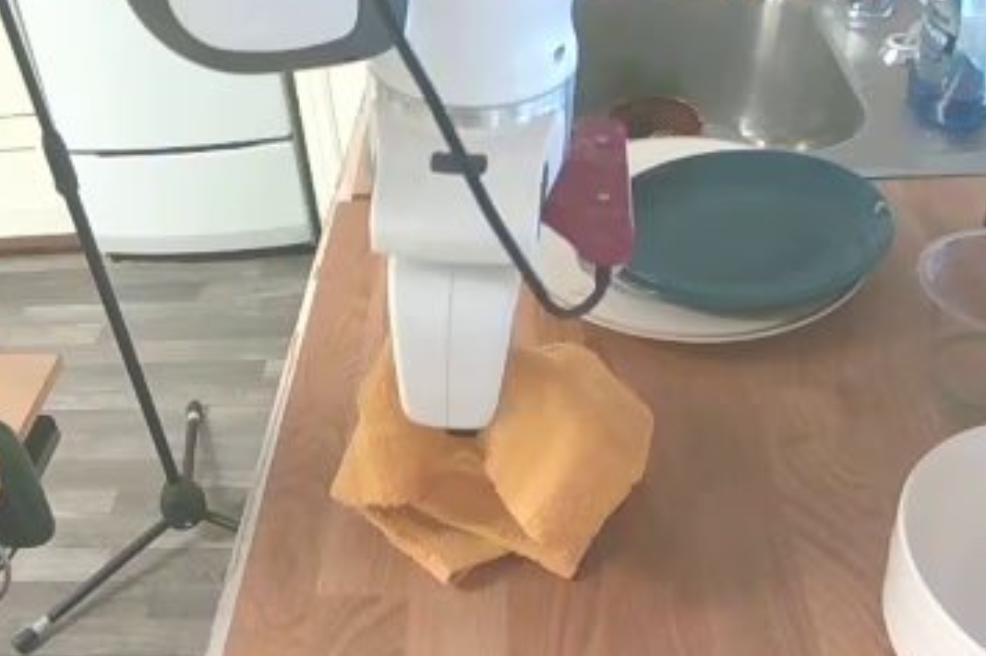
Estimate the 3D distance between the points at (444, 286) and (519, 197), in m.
0.044
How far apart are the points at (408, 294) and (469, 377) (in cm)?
4.2
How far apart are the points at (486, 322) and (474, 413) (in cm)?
4.4
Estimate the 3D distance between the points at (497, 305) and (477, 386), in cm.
3.7
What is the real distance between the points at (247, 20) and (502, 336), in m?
0.151
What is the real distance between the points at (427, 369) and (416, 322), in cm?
2.2
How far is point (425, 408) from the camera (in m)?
0.434
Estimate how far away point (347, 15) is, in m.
0.385
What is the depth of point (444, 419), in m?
0.435
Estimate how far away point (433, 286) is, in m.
0.412
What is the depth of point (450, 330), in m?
0.414
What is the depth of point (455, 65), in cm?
41.1
